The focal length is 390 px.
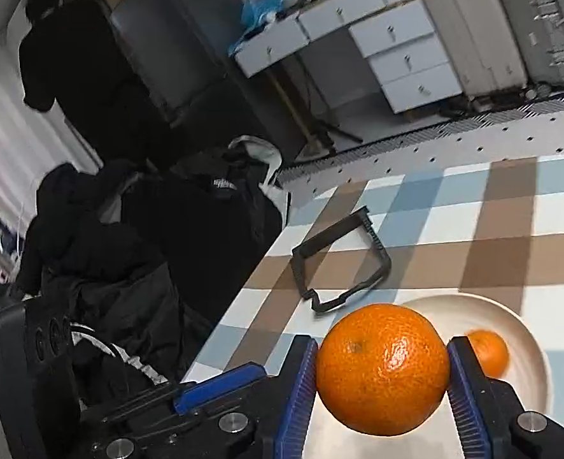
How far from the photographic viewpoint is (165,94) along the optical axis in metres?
2.650

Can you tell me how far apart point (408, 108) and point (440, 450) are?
1.943 meters

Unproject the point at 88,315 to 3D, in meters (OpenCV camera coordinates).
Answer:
(-0.467, 0.187, 0.829)

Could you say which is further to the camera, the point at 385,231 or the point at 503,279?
the point at 385,231

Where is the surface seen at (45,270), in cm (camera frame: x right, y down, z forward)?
(-59.1, 8.5, 82.9)

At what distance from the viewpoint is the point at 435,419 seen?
0.270 meters

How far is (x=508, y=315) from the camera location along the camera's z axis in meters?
0.273

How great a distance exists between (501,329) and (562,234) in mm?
137

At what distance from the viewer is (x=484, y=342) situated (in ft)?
0.844

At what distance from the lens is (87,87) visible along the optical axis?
1.467 metres

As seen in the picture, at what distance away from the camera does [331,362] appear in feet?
0.395

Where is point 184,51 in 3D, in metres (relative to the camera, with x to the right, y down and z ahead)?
(-0.706, -1.163, 2.370)

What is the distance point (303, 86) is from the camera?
2752 millimetres

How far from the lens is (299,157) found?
104.18 inches

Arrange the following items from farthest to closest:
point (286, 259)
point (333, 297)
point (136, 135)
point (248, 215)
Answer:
point (136, 135)
point (248, 215)
point (286, 259)
point (333, 297)

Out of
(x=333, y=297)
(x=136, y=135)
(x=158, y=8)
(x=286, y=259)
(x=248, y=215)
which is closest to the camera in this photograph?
(x=333, y=297)

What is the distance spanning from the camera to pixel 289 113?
104.73 inches

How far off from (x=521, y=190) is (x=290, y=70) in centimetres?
250.1

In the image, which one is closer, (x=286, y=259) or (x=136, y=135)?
(x=286, y=259)

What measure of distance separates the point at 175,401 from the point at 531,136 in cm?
152.1

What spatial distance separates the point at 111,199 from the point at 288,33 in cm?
147.6

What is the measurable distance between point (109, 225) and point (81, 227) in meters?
0.070

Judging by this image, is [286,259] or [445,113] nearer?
[286,259]
